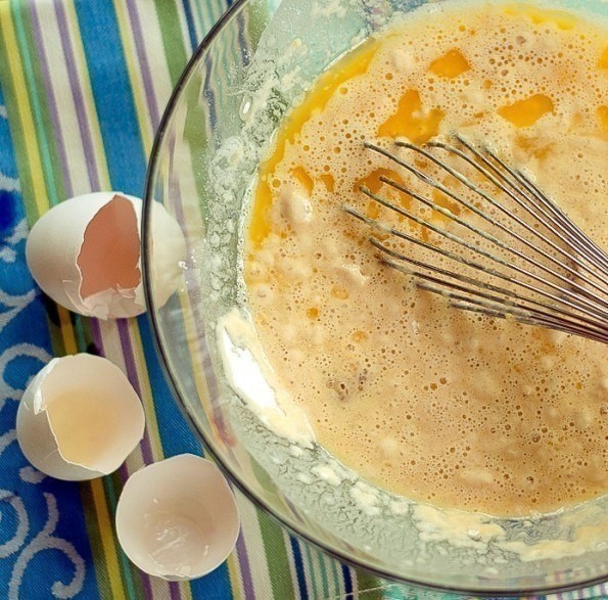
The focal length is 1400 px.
The width of the broken eggshell half seen at (103,254) is 0.043 m.
Looking through the camera, the broken eggshell half seen at (103,254) is about 0.483 m away.
